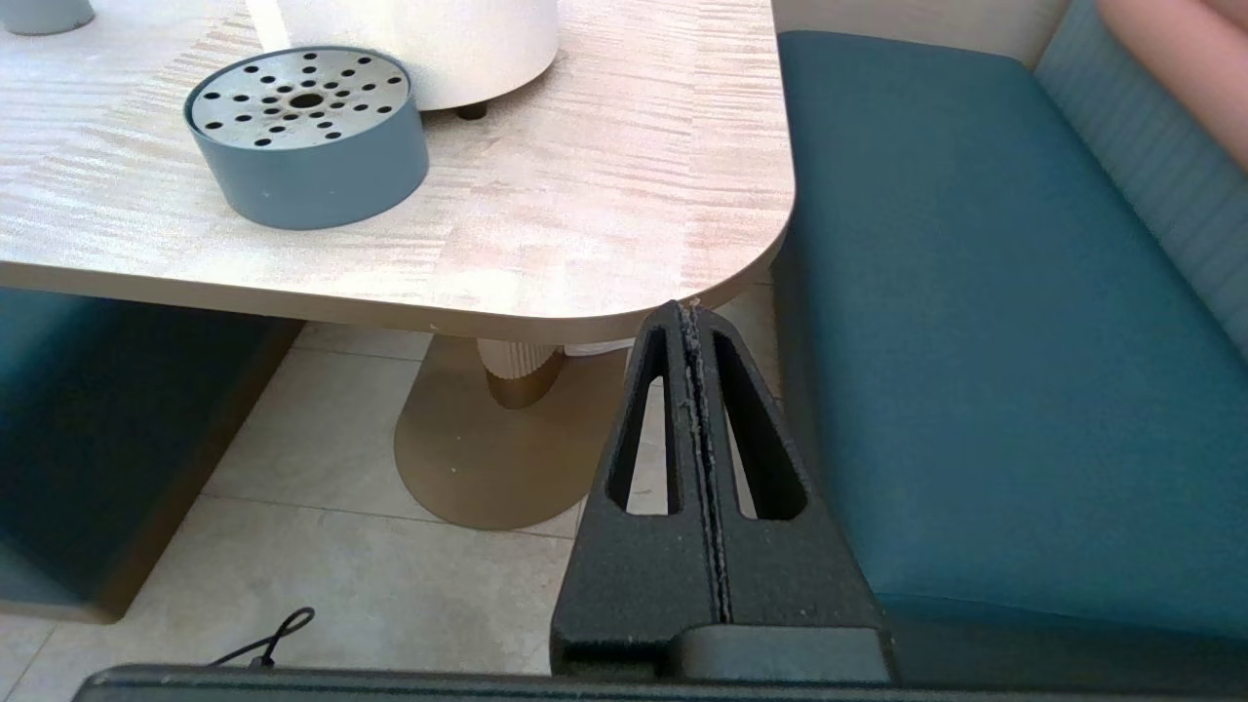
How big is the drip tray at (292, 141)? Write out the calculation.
Physical size ~ 11.4 cm
Endpoints: (208, 164), (417, 109)
Size in the image = sqrt((417 - 208)**2 + (164 - 109)**2) = 216 px
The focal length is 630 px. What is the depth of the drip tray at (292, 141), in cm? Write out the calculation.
Distance = focal length * physical size / size in the image = 630 * 11.4 / 216 = 33.2 cm
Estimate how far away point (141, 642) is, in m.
0.893
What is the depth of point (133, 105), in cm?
42.8
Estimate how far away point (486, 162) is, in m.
0.404
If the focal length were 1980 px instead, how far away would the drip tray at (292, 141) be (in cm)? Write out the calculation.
Distance = focal length * physical size / size in the image = 1980 * 11.4 / 216 = 104.5 cm
